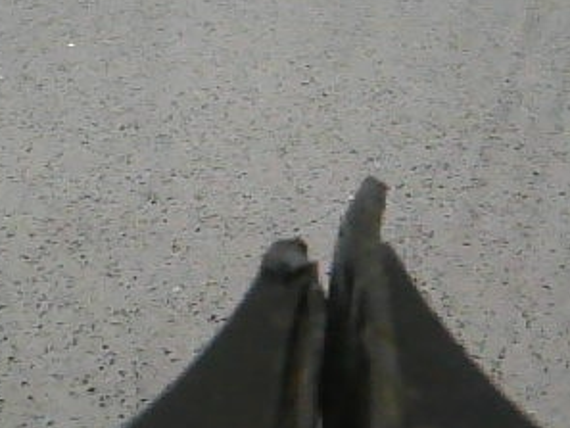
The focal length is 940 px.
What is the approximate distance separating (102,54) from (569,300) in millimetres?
298

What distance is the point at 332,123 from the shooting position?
47.9cm

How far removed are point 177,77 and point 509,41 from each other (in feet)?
0.669

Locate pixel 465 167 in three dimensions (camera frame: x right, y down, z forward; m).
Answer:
(0.086, -0.022, 0.445)

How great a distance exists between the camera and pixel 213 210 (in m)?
0.416

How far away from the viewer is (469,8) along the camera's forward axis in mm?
601

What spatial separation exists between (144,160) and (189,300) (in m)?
0.102

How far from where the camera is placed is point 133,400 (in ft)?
1.075

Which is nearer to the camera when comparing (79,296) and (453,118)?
(79,296)

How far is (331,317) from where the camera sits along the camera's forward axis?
0.119 meters

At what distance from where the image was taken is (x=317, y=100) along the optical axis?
497mm

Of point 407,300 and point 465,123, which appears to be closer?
point 407,300

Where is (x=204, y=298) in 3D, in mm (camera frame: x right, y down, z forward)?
(-31, 32, 369)

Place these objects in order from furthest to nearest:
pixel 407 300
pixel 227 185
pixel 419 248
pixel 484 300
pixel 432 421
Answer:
pixel 227 185
pixel 419 248
pixel 484 300
pixel 407 300
pixel 432 421

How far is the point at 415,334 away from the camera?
95 mm

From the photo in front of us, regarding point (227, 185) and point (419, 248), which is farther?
point (227, 185)

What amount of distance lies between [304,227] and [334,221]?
0.014m

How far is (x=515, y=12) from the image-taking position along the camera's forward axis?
600 millimetres

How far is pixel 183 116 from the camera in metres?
0.481

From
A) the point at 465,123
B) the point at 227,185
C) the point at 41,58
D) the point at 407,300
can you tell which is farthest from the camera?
the point at 41,58

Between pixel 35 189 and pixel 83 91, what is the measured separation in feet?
0.300

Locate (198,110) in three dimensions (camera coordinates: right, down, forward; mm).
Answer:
(-45, -53, 487)

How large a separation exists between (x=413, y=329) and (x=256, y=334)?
0.62 inches
